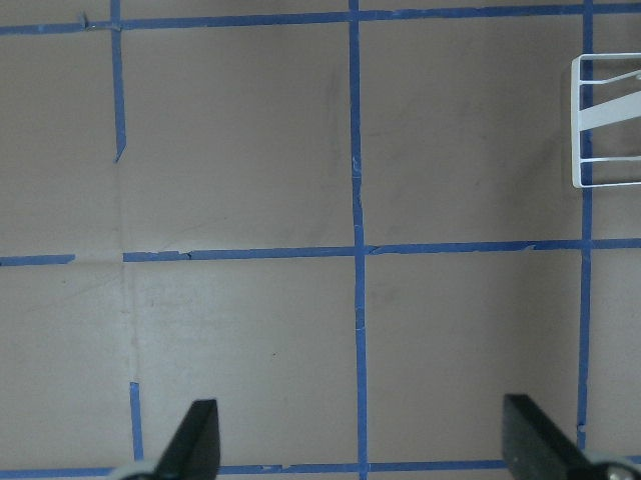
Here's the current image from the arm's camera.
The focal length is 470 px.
Find the distance between point (x=56, y=282) and the camera. Give it in centimetres.
Approx. 49.4 centimetres
Camera distance of point (x=486, y=289), in centimetres?
Approx. 49.1 centimetres
How far into the scene is point (x=535, y=242), counting from the camera, in centimetres?
Approx. 48.5 centimetres
Depth to point (x=250, y=124), please. Give it in centimetres.
Approx. 47.8 centimetres
Looking at this photo, what's the depth of point (x=484, y=26), in centimetres?
Approx. 46.6 centimetres
From point (x=142, y=446), how far is point (x=250, y=124), in centimetres?
Approx. 36.8 centimetres
What depth does the camera see point (x=307, y=285) at, in centimetres?
Approx. 49.2 centimetres
